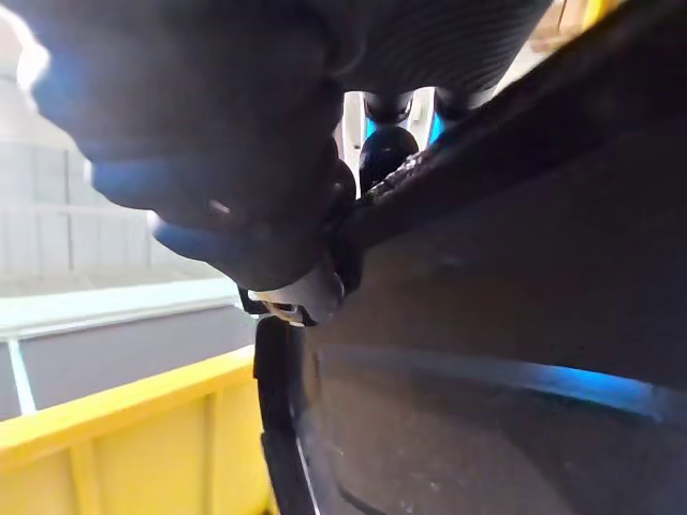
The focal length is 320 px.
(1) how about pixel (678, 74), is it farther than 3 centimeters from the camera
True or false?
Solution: true
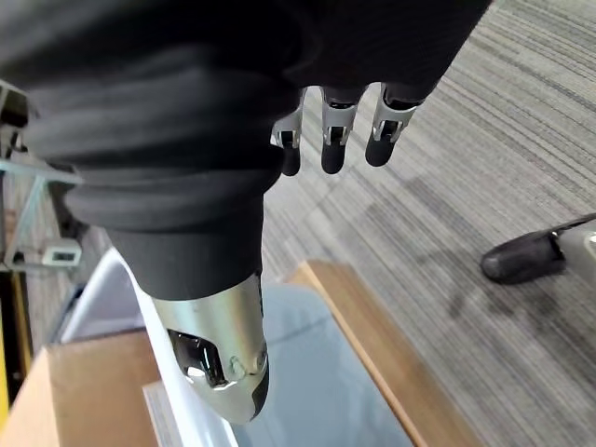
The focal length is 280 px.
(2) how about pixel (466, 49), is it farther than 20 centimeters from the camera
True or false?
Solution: true
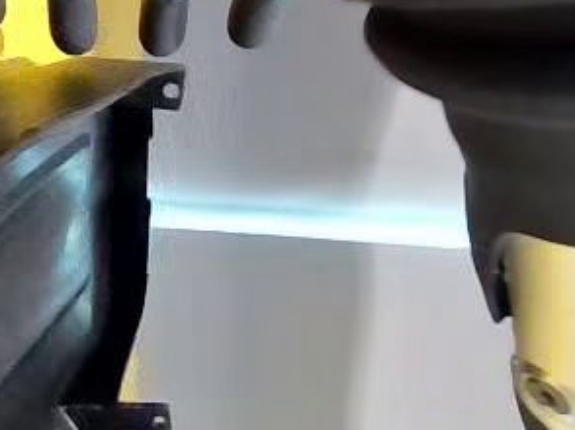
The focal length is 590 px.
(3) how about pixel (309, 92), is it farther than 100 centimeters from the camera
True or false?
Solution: false
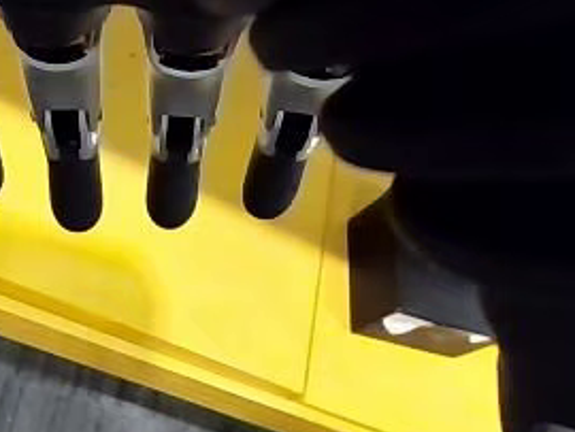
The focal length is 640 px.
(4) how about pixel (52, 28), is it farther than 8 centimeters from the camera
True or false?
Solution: true
